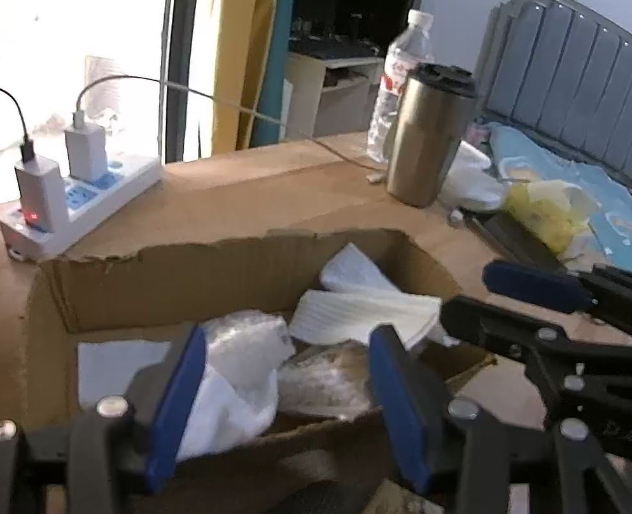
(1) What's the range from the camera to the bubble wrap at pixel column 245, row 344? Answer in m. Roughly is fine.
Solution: It's 0.19 m away.
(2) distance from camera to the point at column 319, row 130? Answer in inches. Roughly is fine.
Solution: Around 58 in.
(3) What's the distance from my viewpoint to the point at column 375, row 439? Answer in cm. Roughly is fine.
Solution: That's 23 cm.
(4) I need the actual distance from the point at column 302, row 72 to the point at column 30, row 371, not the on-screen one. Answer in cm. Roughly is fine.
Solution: 126 cm or so.
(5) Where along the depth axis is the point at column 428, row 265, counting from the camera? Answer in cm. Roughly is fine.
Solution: Depth: 28 cm.
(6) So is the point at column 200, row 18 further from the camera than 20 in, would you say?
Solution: yes
